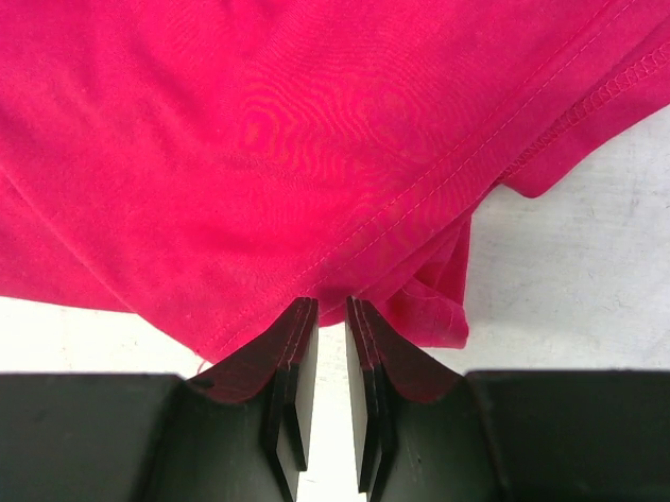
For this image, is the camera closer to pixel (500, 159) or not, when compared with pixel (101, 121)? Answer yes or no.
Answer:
Yes.
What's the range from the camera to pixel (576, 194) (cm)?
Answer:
16.0 cm.
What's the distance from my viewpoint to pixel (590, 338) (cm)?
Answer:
17.6 cm.
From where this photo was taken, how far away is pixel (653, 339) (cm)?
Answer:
17.1 cm.
